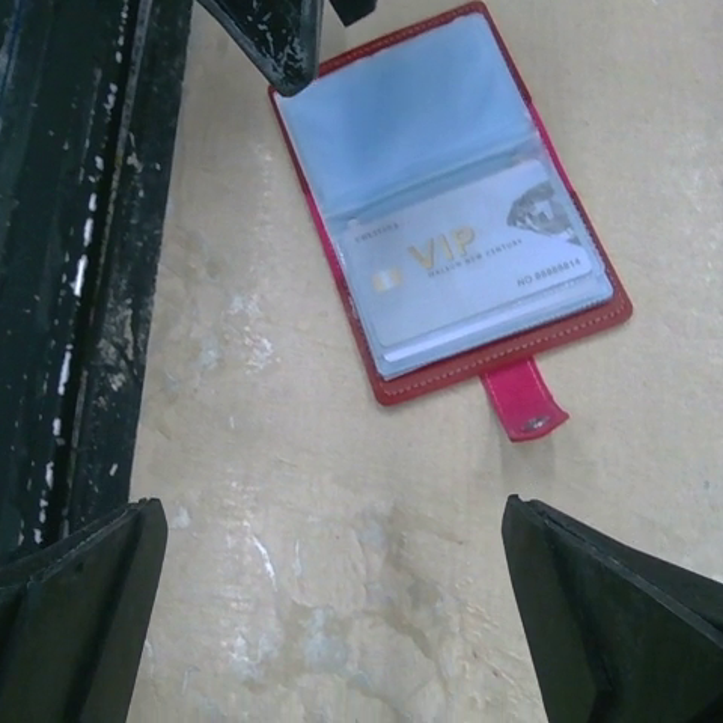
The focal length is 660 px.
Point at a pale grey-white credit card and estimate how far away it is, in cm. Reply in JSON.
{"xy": [475, 264], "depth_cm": 25.7}
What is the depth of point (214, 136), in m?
0.306
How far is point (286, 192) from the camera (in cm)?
29.2
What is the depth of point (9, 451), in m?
0.286
